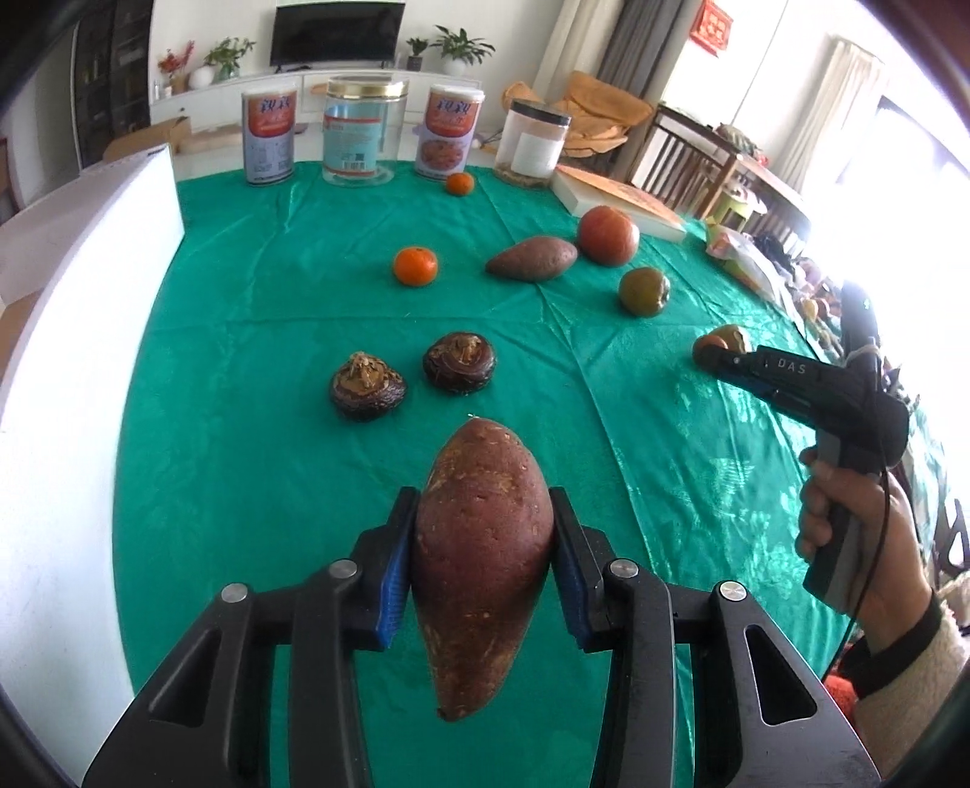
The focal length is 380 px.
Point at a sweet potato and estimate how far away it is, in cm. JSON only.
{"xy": [483, 534], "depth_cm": 8.6}
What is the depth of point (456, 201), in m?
0.373
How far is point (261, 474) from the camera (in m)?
0.167
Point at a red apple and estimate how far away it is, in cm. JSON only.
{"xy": [607, 236], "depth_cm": 33.1}
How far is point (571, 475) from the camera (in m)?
0.212
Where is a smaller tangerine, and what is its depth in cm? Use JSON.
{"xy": [416, 263], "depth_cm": 25.7}
